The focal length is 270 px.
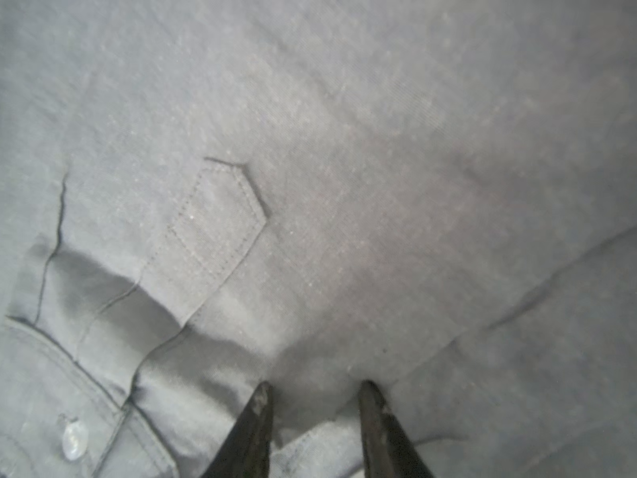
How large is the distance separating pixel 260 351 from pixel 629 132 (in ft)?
0.392

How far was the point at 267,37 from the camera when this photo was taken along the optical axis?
3.39 inches

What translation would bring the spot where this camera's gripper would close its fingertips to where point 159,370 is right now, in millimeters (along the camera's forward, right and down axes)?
(3, -56, -6)

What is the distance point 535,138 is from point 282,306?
0.087 meters

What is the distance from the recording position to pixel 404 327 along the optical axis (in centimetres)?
8.7

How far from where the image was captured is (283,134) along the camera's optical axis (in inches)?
3.38

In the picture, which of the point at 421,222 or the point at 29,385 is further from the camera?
the point at 29,385

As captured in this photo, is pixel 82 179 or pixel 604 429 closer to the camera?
pixel 604 429

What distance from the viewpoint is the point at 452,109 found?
3.13 inches

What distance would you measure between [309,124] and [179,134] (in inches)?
1.84

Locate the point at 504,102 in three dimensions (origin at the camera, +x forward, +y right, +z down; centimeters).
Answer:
(7.7, 5.2, -3.6)

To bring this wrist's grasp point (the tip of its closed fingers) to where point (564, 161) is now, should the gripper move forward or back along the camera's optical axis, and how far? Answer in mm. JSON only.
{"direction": "back", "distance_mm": 18}

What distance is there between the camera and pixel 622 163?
0.240 ft

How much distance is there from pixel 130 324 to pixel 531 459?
14.1 centimetres

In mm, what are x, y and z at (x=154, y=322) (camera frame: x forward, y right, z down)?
(97, -61, 29)

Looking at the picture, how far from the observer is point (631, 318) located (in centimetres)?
7.7

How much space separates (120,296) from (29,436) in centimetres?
9.1

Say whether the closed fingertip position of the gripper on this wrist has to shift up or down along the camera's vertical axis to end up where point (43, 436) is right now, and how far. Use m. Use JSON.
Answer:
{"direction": "down", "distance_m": 0.033}

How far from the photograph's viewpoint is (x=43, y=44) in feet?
0.345

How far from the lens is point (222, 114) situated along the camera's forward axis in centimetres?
8.9

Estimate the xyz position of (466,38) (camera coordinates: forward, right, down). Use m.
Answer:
(0.077, 0.041, -0.053)

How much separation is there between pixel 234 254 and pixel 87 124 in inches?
3.08

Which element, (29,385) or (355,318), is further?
(29,385)

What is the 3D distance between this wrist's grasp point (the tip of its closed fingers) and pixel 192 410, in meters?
0.044

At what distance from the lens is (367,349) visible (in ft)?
0.285
